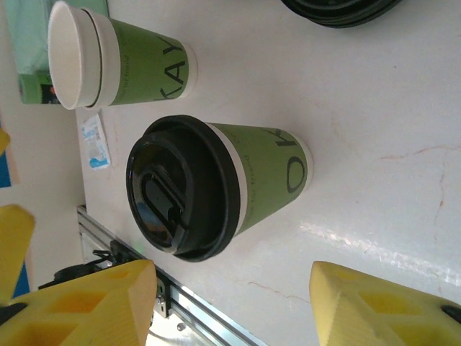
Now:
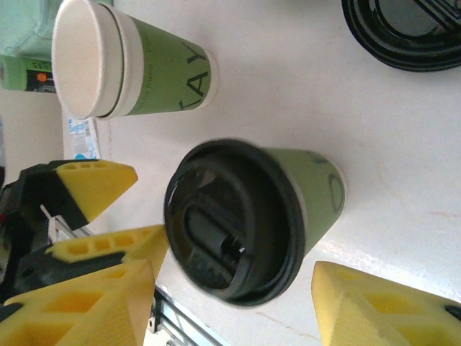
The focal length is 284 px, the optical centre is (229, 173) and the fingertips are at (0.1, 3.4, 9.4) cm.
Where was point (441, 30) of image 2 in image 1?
out of view
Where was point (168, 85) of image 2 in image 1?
[146, 74]
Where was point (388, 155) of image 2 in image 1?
[340, 109]
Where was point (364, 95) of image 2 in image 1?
[314, 59]
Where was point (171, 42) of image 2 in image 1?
[146, 36]
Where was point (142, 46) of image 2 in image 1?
[118, 40]
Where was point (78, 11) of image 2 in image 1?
[64, 18]
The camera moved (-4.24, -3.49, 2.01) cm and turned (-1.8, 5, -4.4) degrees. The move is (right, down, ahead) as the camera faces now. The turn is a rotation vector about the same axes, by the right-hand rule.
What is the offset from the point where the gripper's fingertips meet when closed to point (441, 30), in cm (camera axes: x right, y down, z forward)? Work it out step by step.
In image 1: out of view, so can't triangulate
Estimated depth ≈ 14.5 cm
Right of the camera ≈ 11.0 cm
Down from the camera ≈ -7.4 cm
Offset = (right, down, depth) − fingertips = (11.0, -7.4, 14.5) − (0.1, 3.4, 9.4) = (10.9, -10.8, 5.1) cm
If I closed now, would that point be between the fingertips? no
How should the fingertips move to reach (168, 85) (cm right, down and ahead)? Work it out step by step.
In image 1: (146, 74)
Lens distortion: small
Corrected for the turn = (146, 74) rotated by (1.8, -5, 4.4) degrees = (126, 53)
Disparity in x = 126 − 168 = -42 px
Pixels from centre = 126 − 229 = -103 px
Depth = (focal length × move right − pixels from centre × move ahead) / disparity = (284 × (-4.24) − (-103) × 2.01) / (-42) = (-1204.16 − (-207.03)) / (-42) = -997.13 / (-42) = 23.7 cm
Right of the camera = (x − centre x) × depth / focal length = (168 − 229) × 23.7 / 284 = -5.1 cm
Down from the camera = (y − centre y) × depth / focal length = (85 − 173) × 23.7 / 284 = -7.3 cm
Offset = (right, down, depth) − fingertips = (-5.1, -7.3, 23.7) − (0.1, 3.4, 9.4) = (-5.2, -10.7, 14.3) cm
If I closed now, would that point be between the fingertips? no
